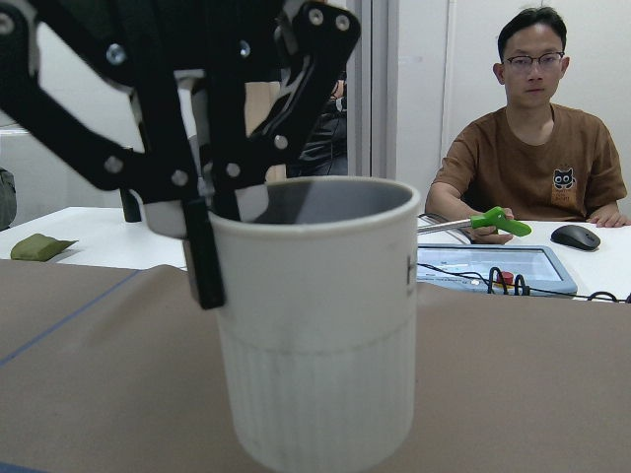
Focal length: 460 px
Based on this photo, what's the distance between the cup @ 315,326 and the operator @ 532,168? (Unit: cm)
Approx. 141.2 centimeters.
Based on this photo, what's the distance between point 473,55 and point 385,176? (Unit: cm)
Approx. 197.9 centimeters.
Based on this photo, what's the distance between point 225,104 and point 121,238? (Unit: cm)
Approx. 121.4 centimeters.
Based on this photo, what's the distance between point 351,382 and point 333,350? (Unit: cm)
Approx. 1.6 centimeters.
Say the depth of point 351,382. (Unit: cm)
Approx. 16.8 centimeters.
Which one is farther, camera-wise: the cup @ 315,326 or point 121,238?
Point 121,238.
